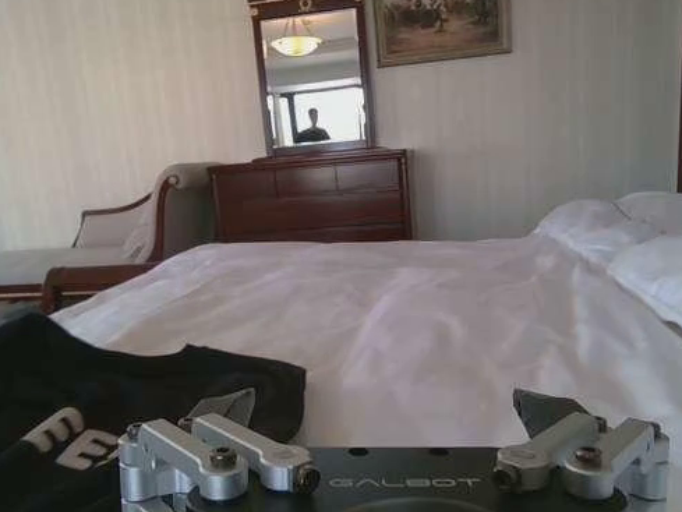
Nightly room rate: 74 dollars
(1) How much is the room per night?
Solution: 74 dollars
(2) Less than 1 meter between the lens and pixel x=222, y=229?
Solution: Nope.
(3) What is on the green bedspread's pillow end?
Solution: The bedding is white, not green; there are white pillows.
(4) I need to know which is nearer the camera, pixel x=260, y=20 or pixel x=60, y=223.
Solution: Pixel x=260, y=20 is the nearer one.
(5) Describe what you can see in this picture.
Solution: A robot gripper is in front of a bed with pale bedding and a black garment on it, with a wooden dresser, a mirror, a chaise and a framed painting against the far wall.
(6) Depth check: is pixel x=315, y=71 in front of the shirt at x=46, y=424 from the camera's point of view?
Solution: Nope.
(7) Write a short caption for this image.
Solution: A gripper's view across a bedroom with dark wood furniture.
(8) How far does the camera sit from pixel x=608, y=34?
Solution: Approximately 3.07 meters.
